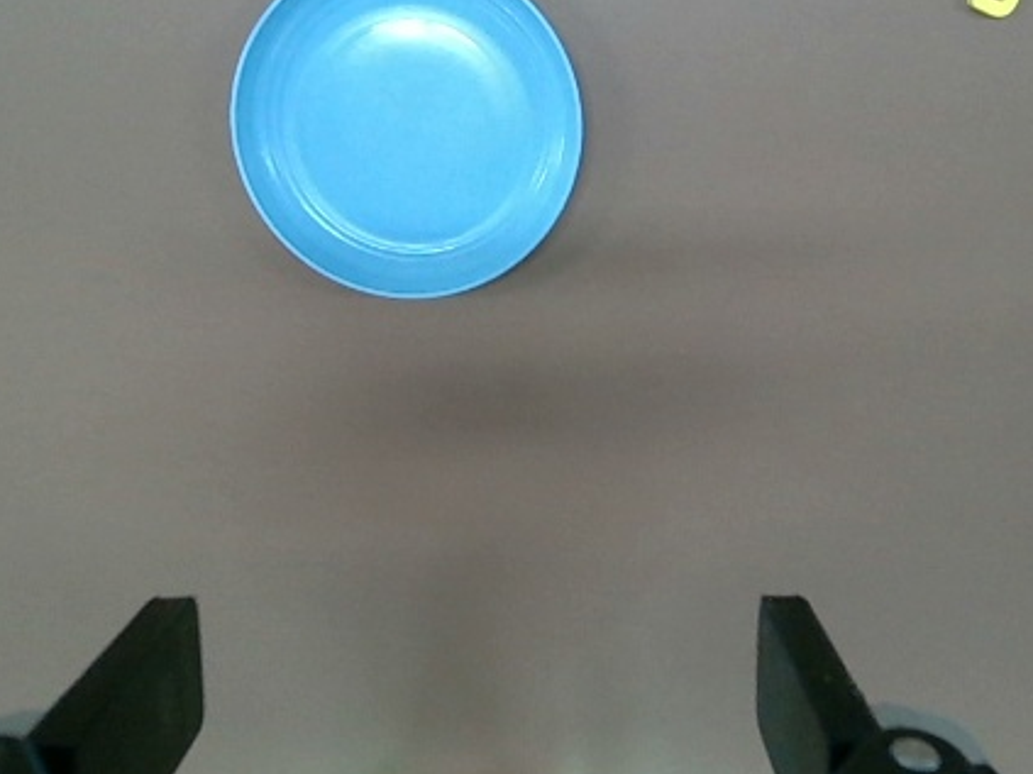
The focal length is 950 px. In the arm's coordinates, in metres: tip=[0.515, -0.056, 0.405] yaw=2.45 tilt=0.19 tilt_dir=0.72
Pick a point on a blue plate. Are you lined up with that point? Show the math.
Blue plate: at (406, 115)
Spot straight below the gripper: (543, 184)
Offset right in the picture ≈ -0.078 m
Offset up in the picture ≈ 0.039 m
Picture right, in the arm's axes = (cos(yaw), sin(yaw)) = (cos(2.45), sin(2.45)) = (-0.770, 0.638)
Picture up, in the arm's axes = (-sin(yaw), cos(yaw)) = (-0.638, -0.770)
Move = offset right × picture right + offset up × picture up = -0.078 × (-0.770, 0.638) + 0.039 × (-0.638, -0.770) = (0.035, -0.080) m
New position = tip + move = (0.515, -0.056) + (0.035, -0.080) = (0.550, -0.136) m
Distance to move = √(0.035² + (-0.080)²) = 0.087 m
Lined up (within 0.02 m)? 0.087 ≥ 0.02, so no
